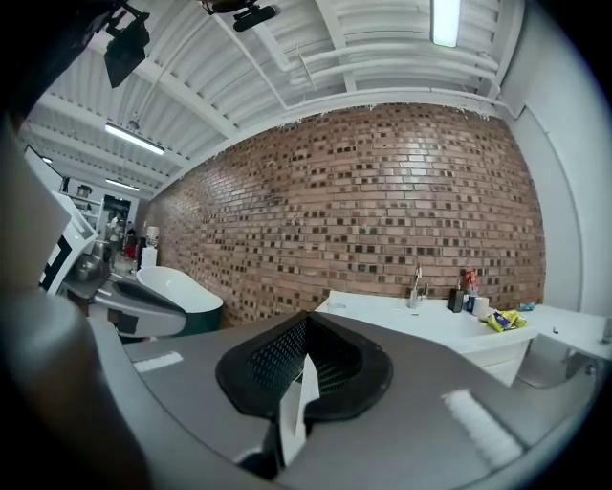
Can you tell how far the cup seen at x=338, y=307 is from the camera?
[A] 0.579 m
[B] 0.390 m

A

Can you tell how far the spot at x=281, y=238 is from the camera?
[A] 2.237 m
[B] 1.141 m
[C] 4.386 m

B

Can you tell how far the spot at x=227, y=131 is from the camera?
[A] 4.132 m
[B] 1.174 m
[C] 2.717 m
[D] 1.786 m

D

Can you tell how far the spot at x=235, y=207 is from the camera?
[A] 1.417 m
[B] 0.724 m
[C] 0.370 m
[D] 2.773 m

A

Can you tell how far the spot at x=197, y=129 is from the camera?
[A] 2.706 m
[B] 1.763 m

B

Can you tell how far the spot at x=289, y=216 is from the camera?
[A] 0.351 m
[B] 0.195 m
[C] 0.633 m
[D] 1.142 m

D

